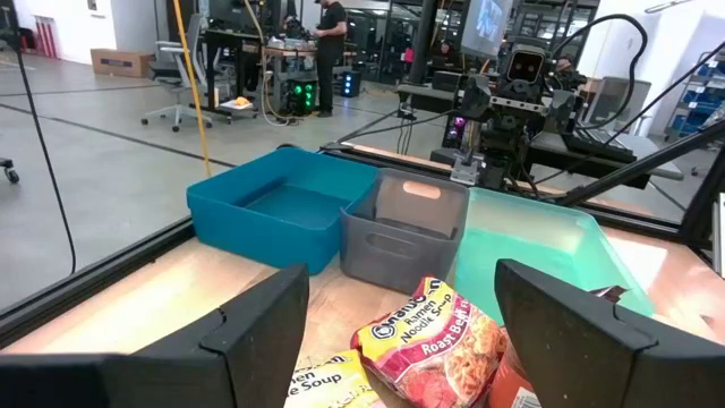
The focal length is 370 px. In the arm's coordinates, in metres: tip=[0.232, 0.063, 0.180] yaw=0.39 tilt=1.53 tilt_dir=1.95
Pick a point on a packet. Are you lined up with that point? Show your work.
Packet: pixel (432, 349)
Going straight down, the gripper lands: below the image
Gap right in the image ≈ 0.063 m
Gap up in the image ≈ 0.133 m
Image right, in the arm's axes = (cos(yaw), sin(yaw)) = (cos(0.39), sin(0.39)) = (0.925, 0.380)
Image up, in the arm's axes = (-sin(yaw), cos(yaw)) = (-0.380, 0.925)
Move = gap right × image right + gap up × image up = 0.063 × (0.925, 0.380) + 0.133 × (-0.380, 0.925) = (0.008, 0.147) m
Goal = tip + move = (0.232, 0.063) + (0.008, 0.147) = (0.240, 0.210) m
Length of the move = √(0.008² + 0.147²) = 0.147 m
Lined up (within 0.02 m)? 0.147 ≥ 0.02, so no
